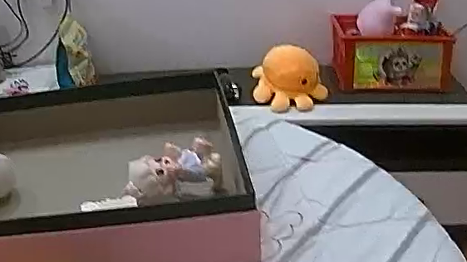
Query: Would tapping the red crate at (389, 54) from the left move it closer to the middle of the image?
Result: no
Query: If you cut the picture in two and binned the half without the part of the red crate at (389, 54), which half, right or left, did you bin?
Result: left
